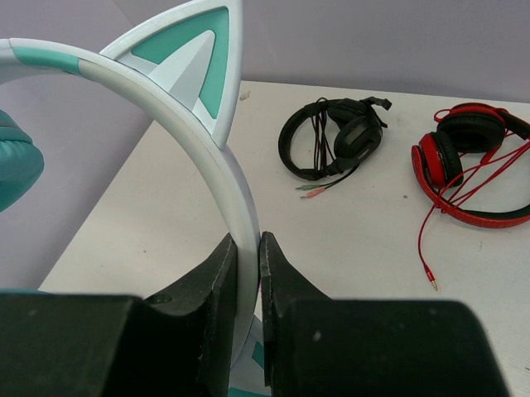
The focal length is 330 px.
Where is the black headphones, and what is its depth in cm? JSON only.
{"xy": [356, 117], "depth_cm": 54.9}
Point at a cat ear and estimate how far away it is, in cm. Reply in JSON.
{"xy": [186, 49], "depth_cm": 11.1}
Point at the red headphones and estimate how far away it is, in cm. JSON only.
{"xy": [474, 127], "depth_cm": 45.5}
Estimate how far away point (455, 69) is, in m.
0.54
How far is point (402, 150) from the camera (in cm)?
57.0
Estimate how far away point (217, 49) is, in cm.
11.0
